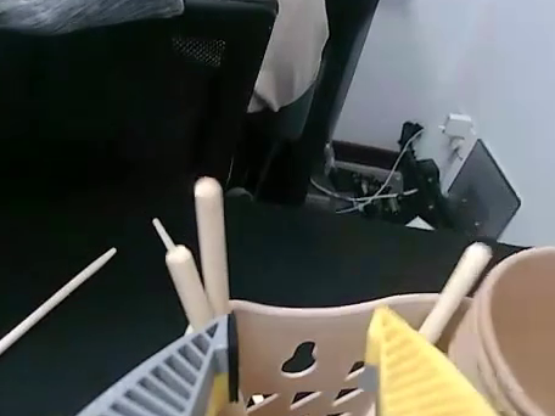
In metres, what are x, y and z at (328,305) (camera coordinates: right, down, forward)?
(0.034, 0.066, 0.370)

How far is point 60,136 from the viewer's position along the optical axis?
0.414 m

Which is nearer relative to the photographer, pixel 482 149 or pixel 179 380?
pixel 179 380

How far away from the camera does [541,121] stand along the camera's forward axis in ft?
4.114

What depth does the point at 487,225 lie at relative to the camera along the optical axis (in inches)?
55.92

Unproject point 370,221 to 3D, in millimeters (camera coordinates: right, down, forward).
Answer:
(76, 12, 455)

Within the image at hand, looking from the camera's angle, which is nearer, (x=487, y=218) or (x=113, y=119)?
(x=113, y=119)

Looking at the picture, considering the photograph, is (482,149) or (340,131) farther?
(340,131)

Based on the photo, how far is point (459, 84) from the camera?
1.621 meters

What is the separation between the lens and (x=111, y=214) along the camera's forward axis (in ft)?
1.299

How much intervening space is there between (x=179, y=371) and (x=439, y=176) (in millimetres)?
1685

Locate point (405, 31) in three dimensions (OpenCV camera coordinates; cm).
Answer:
(38.1, -52.5, 167.8)

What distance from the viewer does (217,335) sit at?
0.397 feet

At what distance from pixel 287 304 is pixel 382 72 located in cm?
152.1

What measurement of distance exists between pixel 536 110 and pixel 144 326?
1.191 m

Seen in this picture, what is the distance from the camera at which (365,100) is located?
184.2cm

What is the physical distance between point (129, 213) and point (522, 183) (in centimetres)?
111.6

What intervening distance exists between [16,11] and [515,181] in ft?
4.097

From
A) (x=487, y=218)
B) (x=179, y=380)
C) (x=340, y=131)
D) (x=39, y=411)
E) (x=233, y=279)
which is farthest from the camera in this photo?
(x=340, y=131)

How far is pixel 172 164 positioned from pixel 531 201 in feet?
3.295

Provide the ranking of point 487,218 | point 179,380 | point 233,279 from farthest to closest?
point 487,218
point 233,279
point 179,380

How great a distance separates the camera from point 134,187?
425 mm

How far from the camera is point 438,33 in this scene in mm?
1661
